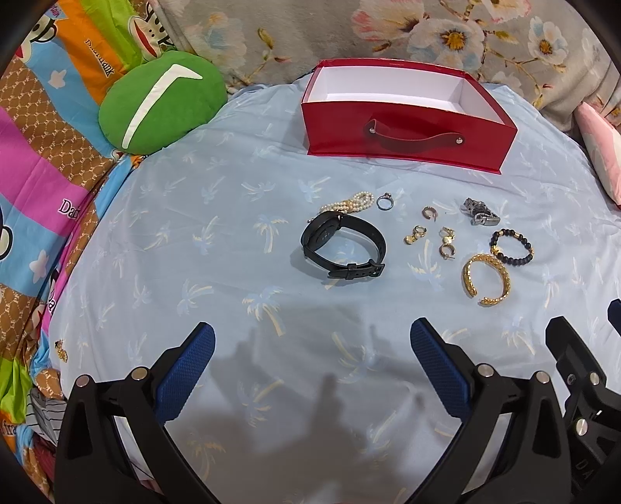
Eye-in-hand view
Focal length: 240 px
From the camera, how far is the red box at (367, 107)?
26.5 cm
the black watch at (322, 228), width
8.2 cm
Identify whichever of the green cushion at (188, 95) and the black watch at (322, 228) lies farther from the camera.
the green cushion
